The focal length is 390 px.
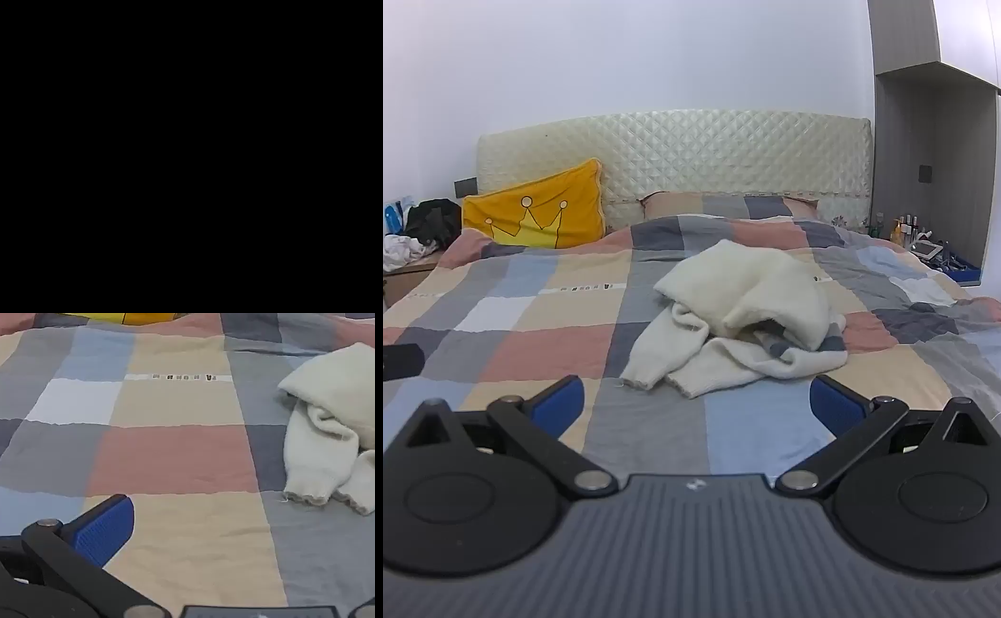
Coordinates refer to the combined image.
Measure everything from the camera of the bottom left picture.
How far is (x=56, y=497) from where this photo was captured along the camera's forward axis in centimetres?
52.4

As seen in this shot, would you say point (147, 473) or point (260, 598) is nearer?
point (260, 598)

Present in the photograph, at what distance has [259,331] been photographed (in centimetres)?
103.7

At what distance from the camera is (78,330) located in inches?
39.62

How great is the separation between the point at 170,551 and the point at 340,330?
0.876 m

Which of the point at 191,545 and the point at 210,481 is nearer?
the point at 191,545

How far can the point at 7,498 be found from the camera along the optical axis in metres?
0.510

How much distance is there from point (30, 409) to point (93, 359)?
26.7 cm

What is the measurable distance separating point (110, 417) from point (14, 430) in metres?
0.180

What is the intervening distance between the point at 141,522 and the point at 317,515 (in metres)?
0.229

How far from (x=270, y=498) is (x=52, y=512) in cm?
29.5

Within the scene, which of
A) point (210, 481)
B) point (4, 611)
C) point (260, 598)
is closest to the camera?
point (4, 611)

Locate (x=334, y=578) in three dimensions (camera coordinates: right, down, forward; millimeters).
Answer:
(160, 133, 412)

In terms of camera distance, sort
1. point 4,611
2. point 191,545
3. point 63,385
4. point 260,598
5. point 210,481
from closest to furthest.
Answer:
point 4,611
point 260,598
point 191,545
point 210,481
point 63,385

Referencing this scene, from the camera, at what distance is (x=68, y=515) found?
494mm

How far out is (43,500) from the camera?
51.4cm

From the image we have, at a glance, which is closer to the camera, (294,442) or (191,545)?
(191,545)

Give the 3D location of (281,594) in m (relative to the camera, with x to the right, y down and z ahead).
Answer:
(0.094, 0.140, 0.397)

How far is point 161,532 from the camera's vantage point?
1.570ft

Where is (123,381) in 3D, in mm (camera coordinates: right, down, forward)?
(-141, -178, 832)

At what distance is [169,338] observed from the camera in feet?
3.342

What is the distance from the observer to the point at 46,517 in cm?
49.0

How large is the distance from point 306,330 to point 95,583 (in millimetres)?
1091
